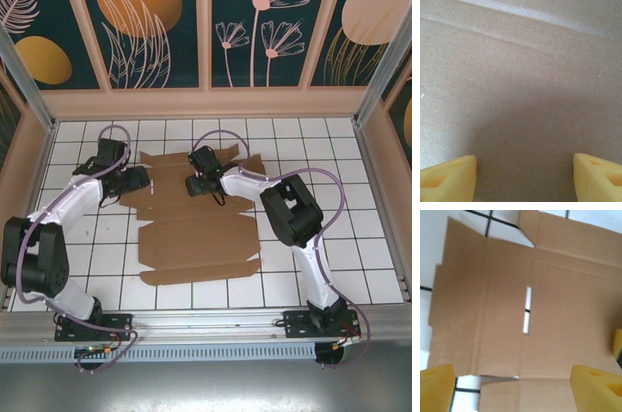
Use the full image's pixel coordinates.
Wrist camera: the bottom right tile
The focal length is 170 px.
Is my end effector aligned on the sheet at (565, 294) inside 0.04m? no
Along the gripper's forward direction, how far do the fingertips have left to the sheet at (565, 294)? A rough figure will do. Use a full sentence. The remaining forward travel before the fingers are even with the sheet at (565, 294) is 0.14m.
